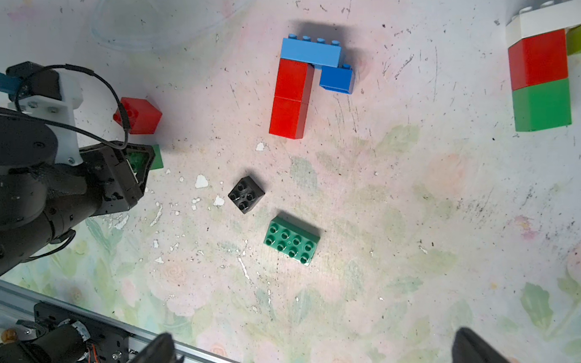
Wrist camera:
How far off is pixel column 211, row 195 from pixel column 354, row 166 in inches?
8 inches
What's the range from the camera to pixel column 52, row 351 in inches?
18 inches
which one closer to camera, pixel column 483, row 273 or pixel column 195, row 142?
pixel column 483, row 273
